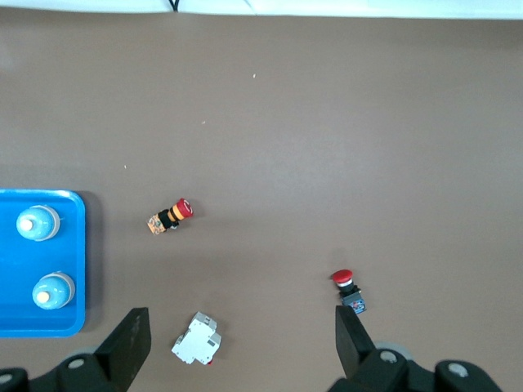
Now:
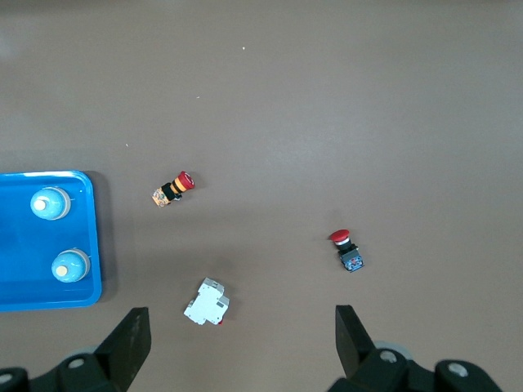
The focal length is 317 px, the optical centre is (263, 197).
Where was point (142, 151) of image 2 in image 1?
[141, 174]
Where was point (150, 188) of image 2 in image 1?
[146, 213]
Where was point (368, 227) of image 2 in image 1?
[372, 268]
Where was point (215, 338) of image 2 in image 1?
[203, 379]
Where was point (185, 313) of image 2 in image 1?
[173, 350]
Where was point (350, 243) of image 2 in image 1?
[353, 285]
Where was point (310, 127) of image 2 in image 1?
[317, 161]
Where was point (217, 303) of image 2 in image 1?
[208, 341]
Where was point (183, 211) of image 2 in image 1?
[179, 239]
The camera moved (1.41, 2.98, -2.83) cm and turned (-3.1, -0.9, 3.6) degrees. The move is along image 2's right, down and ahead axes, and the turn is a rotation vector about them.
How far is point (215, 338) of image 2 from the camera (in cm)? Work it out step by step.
In image 1: (203, 379)
Lens distortion: small
With the camera's turn undone = (203, 379) rotated by (3.1, 0.9, -3.6) degrees = (220, 360)
Shift in y = 360 − 338 = 22 px
Pixels from centre = 360 − 197 = 163 px
Depth = (focal length × move down − pixels from centre × move ahead) ÷ shift = (317 × 2.98 − 163 × (-2.83)) ÷ 22 = (944.66 − (-461.29)) ÷ 22 = 1405.95 ÷ 22 = 63.9 cm
